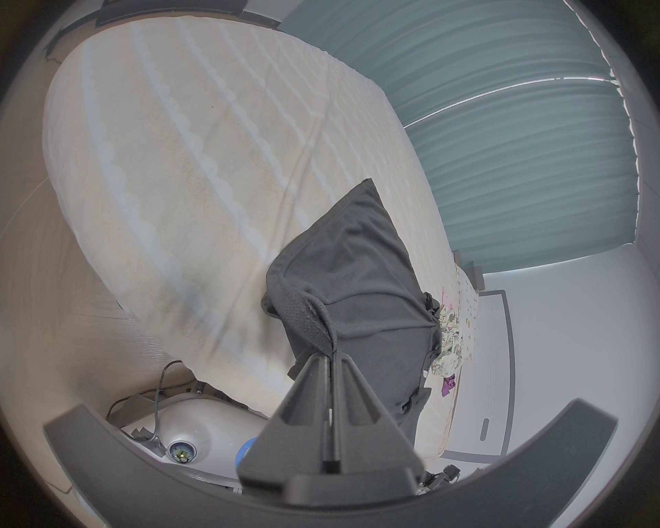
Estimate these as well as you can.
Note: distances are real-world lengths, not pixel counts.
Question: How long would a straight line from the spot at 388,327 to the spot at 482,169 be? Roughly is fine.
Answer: 1.69 metres

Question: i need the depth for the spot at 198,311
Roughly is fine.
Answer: 0.12 metres

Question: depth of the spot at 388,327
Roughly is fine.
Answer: 0.30 metres

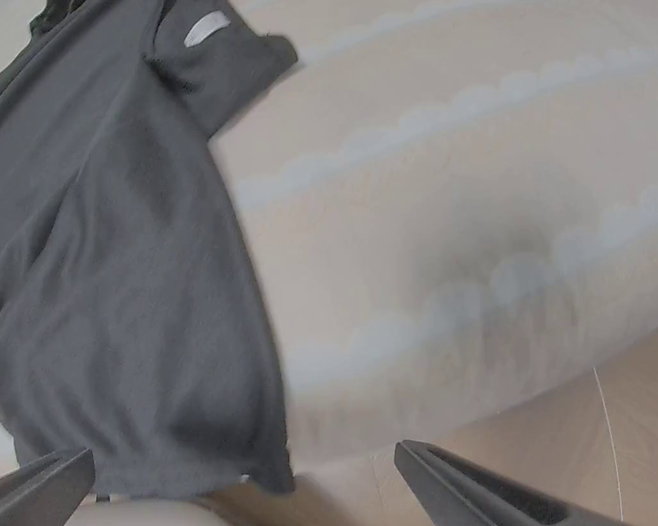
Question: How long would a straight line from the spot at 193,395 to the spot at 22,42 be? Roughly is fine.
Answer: 0.48 metres

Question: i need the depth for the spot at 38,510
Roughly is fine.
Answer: 0.04 metres

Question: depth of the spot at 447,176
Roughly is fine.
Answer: 0.14 metres

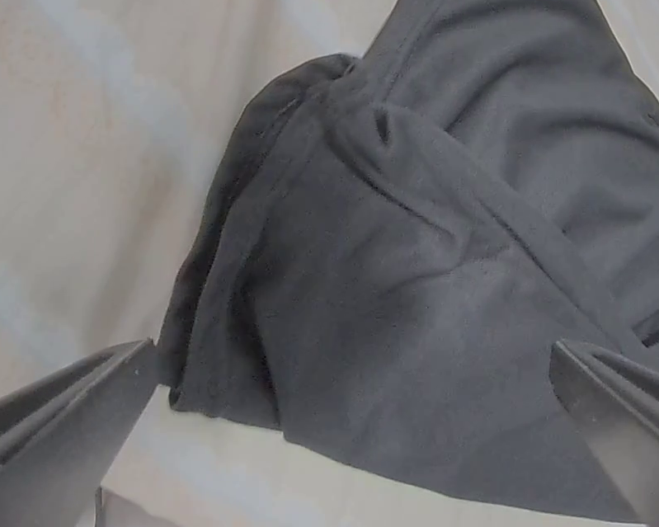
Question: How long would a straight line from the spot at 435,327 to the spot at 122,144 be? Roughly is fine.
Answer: 0.13 metres

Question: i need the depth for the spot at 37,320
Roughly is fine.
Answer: 0.12 metres

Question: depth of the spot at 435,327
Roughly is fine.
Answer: 0.17 metres

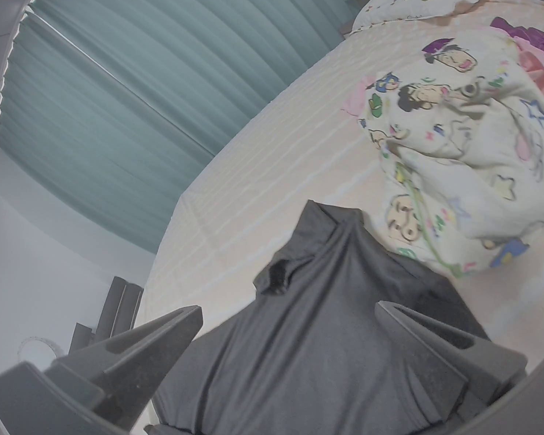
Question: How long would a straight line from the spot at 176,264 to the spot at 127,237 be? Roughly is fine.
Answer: 2.21 metres

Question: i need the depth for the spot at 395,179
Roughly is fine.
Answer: 0.15 metres

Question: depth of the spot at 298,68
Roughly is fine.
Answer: 1.13 metres

